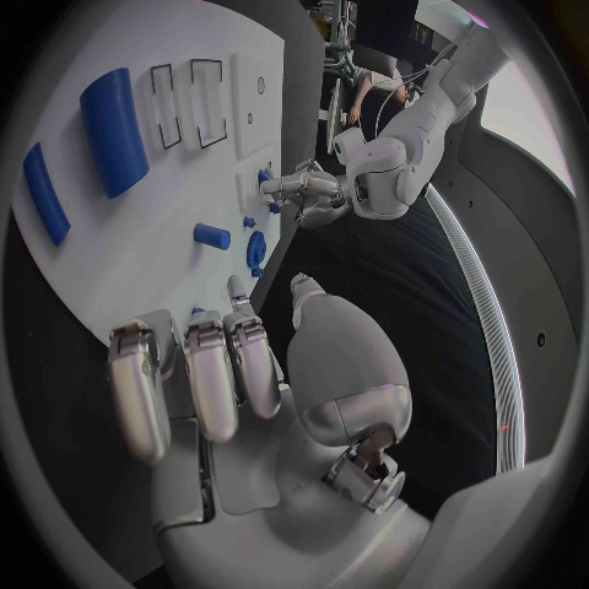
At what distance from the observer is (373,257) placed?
45.64 inches

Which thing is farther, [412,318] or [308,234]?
[308,234]

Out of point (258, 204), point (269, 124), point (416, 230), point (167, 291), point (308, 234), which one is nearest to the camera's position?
point (167, 291)

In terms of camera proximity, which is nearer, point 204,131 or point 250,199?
point 204,131

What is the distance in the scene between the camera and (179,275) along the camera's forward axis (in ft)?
0.46

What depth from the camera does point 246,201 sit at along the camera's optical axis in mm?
231

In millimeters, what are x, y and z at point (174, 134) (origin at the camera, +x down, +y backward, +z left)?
(-109, -94, 98)

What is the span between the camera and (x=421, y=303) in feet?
3.20

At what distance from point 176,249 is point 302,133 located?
47.2 cm

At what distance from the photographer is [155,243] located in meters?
0.11

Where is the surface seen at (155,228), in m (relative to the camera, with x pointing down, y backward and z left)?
(-0.043, -0.104, 0.111)

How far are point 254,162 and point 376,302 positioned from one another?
94.9 centimetres

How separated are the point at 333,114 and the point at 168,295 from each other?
1805mm

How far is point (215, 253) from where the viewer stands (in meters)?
0.20

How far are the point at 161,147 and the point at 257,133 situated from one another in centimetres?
15.6

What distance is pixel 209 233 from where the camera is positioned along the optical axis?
0.14 m

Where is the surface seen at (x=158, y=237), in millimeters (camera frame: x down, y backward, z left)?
(-39, -110, 111)

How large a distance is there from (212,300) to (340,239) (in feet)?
3.84

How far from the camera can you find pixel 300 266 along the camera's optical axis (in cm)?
102.0

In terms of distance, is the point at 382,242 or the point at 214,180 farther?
the point at 382,242

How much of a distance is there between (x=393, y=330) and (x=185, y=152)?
106.0 centimetres

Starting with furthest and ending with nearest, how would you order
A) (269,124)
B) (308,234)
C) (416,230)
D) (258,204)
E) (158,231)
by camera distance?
(416,230)
(308,234)
(258,204)
(269,124)
(158,231)

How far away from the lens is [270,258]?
0.45 meters
